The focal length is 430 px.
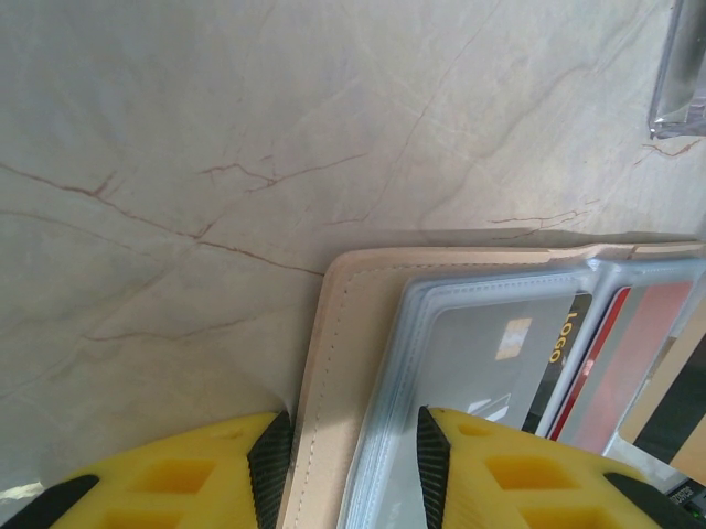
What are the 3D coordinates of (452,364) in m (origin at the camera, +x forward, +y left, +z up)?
(0.095, -0.023, -0.022)

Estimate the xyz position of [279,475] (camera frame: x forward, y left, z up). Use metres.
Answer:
(0.087, 0.014, -0.042)

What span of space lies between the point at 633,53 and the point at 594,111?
0.015m

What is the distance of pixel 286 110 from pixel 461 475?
5.9cm

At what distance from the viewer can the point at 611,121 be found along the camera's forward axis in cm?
10.2

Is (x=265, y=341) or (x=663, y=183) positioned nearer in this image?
(x=265, y=341)

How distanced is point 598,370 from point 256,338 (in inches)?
4.59

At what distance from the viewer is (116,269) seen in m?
0.061

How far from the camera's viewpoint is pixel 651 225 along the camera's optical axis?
0.134m

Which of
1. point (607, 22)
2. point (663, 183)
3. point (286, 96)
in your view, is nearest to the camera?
point (286, 96)

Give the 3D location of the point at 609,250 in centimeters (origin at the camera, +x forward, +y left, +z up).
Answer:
(12.2, -7.5, 0.4)

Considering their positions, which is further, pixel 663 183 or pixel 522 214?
pixel 663 183

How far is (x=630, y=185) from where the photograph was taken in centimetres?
11.8

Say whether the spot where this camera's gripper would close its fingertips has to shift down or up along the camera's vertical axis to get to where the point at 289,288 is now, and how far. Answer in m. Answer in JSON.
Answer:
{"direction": "up", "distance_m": 0.031}

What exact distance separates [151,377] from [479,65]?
0.078m

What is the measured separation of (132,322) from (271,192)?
1.15 inches

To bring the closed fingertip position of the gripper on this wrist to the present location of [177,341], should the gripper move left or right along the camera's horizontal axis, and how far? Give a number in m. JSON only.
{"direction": "left", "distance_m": 0.029}

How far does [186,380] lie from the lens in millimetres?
75

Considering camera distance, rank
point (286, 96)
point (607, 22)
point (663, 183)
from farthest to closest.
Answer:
point (663, 183) > point (607, 22) > point (286, 96)

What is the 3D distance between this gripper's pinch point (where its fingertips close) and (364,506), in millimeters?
24

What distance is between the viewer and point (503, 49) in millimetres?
78

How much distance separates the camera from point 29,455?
0.218 ft

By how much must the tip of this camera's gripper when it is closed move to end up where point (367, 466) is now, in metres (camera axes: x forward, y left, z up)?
(0.003, -0.004, -0.010)

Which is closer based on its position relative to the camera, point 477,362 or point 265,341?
point 265,341

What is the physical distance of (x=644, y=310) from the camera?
0.139 m

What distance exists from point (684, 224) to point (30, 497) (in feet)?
0.620

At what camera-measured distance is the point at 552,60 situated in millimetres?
85
